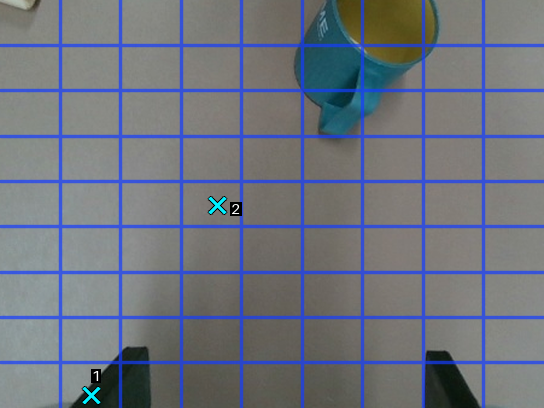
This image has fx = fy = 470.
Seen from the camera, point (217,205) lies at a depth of 335 mm.
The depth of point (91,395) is 127 mm.
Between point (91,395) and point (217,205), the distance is 214 mm.
